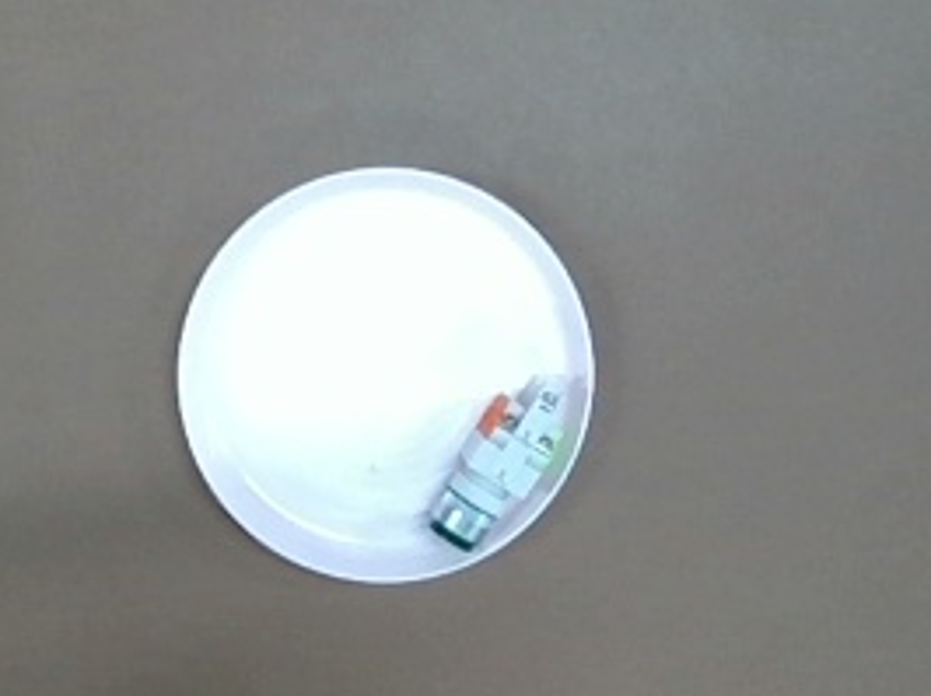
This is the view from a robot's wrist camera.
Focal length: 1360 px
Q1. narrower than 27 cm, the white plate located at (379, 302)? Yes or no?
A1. yes

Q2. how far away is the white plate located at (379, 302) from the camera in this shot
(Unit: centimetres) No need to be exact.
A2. 61 cm

